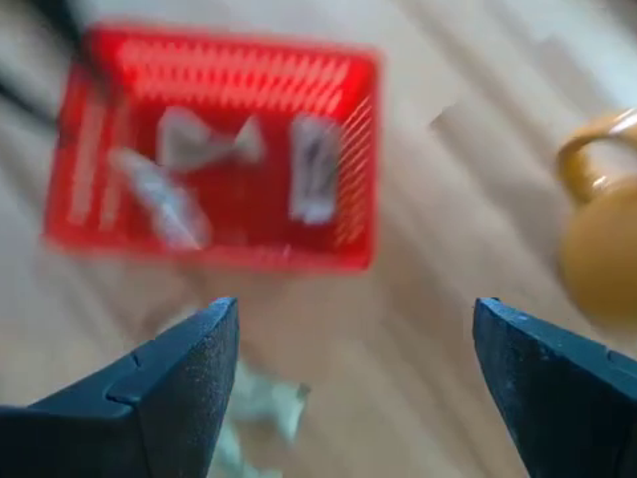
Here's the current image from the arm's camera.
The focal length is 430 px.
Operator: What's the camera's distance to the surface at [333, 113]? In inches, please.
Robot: I'd estimate 10.4 inches.
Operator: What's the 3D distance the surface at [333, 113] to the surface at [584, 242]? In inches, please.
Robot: I'd say 6.5 inches.
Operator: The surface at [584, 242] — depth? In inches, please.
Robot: The surface at [584, 242] sits about 9.7 inches away.
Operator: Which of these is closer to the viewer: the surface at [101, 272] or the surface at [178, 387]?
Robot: It's the surface at [178, 387].
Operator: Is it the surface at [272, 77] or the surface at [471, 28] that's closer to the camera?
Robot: It looks like the surface at [272, 77] is nearer.
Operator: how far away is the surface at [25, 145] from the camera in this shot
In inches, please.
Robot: Maybe 10.0 inches.
